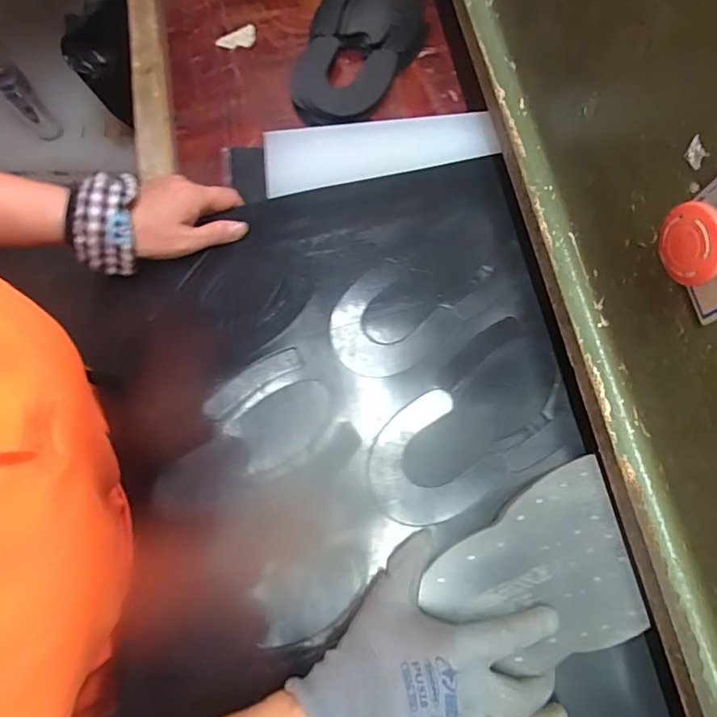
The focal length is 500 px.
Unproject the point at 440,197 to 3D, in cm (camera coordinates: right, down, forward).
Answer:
(7.8, -15.3, 46.3)

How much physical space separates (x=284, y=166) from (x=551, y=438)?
13.52 inches

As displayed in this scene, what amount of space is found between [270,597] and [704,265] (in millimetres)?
346

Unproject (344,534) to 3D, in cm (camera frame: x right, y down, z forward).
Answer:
(-1.0, 13.5, 38.6)

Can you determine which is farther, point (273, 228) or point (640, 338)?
point (273, 228)

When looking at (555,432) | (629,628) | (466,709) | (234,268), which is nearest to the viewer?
(466,709)

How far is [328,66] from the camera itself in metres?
0.543

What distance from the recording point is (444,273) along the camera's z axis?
17.39 inches

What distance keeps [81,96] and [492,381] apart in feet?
4.265

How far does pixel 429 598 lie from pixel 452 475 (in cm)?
9.1

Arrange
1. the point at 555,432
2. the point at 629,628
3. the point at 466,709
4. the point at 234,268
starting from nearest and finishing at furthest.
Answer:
the point at 466,709 → the point at 629,628 → the point at 555,432 → the point at 234,268

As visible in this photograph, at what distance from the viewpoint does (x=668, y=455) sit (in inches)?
12.39

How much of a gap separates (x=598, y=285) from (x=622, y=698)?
29.0cm

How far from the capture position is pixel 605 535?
14.02 inches

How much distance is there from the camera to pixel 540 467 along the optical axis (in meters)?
0.395

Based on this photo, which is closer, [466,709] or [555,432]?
[466,709]

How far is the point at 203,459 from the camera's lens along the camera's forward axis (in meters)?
0.394

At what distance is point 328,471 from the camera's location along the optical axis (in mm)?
401

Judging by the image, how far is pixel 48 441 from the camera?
0.815 ft

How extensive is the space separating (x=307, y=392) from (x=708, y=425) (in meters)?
0.279

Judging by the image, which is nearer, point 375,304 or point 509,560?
point 509,560

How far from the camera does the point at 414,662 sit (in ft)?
1.004

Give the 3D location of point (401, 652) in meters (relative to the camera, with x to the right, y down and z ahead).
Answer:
(0.027, 0.181, 0.312)
